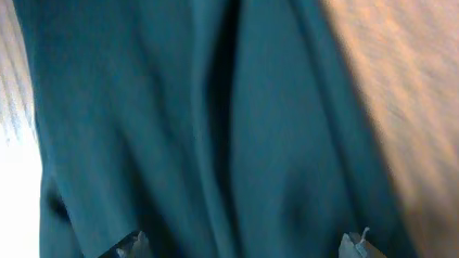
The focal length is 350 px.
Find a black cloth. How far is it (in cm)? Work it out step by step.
Pixel: (208, 143)
Opposite edges: (40, 148), (359, 106)
Span in the image = √((359 - 40)² + (148 - 106)²) = 322 px
True span ≈ 16.4 cm
Distance = focal length × true span / span in the image = 350 × 16.4 / 322 = 17.8 cm
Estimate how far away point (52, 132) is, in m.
0.178
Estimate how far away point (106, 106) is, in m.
0.177
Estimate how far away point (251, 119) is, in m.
0.173
